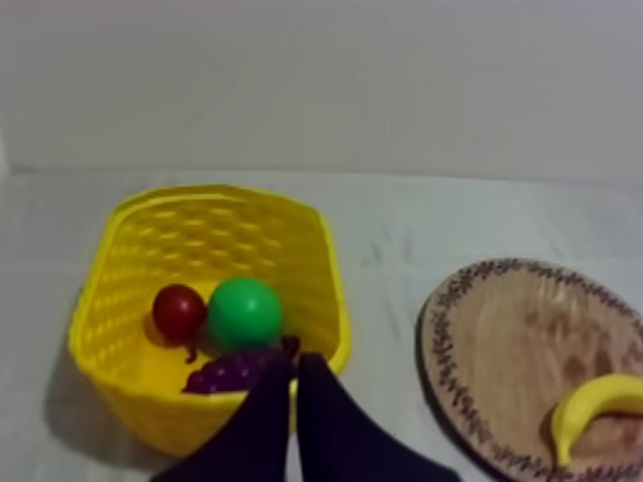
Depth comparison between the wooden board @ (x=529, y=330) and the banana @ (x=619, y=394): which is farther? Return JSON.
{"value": "wooden board"}
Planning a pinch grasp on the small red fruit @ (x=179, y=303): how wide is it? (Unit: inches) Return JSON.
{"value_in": 1.8}
